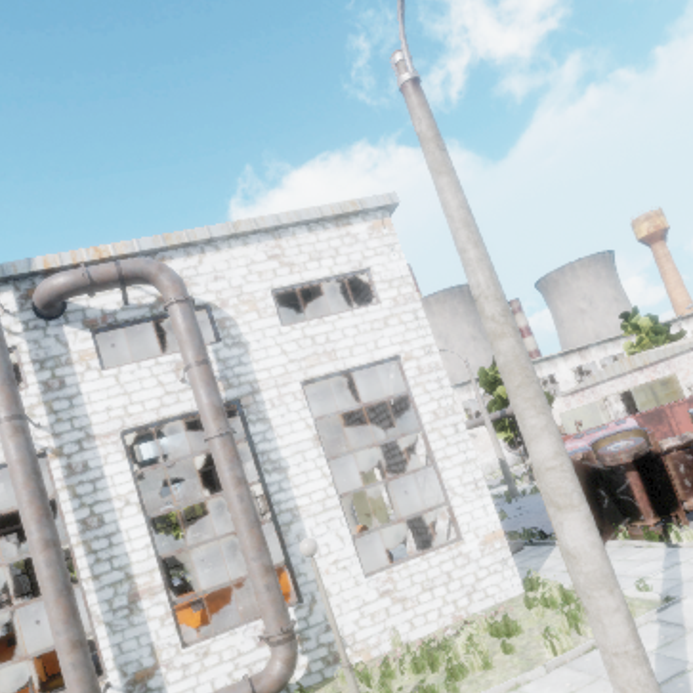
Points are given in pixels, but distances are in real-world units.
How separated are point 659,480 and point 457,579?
6570 millimetres

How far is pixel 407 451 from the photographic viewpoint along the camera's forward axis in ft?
63.9

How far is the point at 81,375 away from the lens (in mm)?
13993

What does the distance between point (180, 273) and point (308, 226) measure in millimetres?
3706

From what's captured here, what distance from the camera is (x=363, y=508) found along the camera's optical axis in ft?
90.6

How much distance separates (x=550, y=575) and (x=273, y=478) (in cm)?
813

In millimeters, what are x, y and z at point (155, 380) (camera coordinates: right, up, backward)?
(-4573, -867, -14435)

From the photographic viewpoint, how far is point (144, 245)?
15108 millimetres

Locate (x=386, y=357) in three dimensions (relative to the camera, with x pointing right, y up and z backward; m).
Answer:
(1.04, -0.37, -16.33)

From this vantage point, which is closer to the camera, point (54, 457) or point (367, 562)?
point (54, 457)

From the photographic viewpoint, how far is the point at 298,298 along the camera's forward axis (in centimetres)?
2315

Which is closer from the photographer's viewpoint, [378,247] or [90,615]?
[90,615]

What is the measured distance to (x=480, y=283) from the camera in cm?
731

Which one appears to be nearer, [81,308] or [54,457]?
[54,457]

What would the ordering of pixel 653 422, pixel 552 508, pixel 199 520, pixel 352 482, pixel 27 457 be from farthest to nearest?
pixel 199 520 > pixel 352 482 > pixel 653 422 > pixel 27 457 > pixel 552 508

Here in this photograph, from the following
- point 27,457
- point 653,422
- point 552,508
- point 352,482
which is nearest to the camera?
point 552,508

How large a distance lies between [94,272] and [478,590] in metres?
12.0

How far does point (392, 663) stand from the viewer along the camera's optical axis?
12452 mm

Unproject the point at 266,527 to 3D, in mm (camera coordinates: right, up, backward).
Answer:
(-6683, -15126, -49063)

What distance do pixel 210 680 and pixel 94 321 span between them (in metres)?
8.67

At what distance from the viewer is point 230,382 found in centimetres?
1493

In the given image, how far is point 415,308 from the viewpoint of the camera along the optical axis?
55.8 ft

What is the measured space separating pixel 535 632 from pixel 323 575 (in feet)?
16.0
